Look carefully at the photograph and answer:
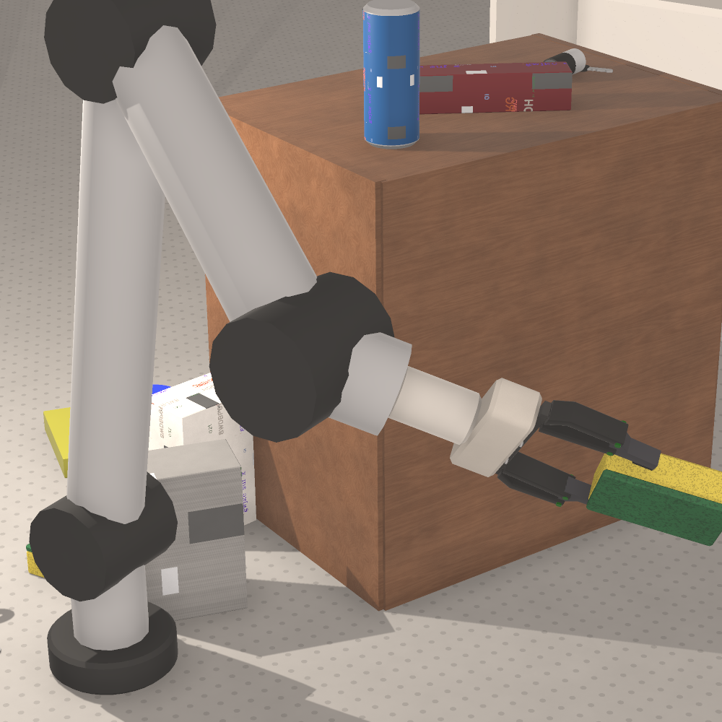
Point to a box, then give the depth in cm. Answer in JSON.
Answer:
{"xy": [202, 532], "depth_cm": 180.4}

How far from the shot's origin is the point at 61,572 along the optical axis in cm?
168.9

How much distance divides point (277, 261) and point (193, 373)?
3.457 ft

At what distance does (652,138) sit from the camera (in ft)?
6.034

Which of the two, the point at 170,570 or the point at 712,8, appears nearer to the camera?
the point at 170,570

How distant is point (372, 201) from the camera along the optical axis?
167.2 cm

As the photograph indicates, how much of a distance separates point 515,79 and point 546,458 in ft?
1.283

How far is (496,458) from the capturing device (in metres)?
1.349

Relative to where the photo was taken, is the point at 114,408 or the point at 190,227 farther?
the point at 114,408

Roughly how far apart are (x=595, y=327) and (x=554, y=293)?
0.076 meters

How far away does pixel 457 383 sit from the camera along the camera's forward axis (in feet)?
5.903

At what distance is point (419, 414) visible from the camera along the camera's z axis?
4.341 feet

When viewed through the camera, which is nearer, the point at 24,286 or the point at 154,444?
the point at 154,444

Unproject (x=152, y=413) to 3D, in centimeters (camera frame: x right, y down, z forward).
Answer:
(-21.9, 5.5, 193.6)

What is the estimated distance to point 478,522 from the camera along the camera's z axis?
188.3 cm

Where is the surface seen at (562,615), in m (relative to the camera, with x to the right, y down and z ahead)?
(0.201, 0.254, 1.837)

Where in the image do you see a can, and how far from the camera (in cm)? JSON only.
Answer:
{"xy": [391, 73], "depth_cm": 171.4}

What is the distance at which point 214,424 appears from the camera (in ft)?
6.336

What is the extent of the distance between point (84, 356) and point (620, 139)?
0.583 m
